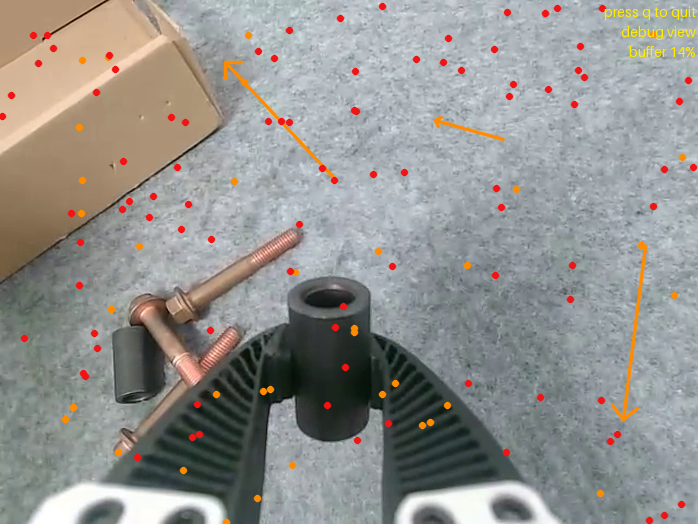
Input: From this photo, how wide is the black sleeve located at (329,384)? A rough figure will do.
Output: Roughly 2cm.
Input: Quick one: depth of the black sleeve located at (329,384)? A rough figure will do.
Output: About 12cm from the camera.
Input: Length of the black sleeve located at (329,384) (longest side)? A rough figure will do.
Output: Looks like 4cm.
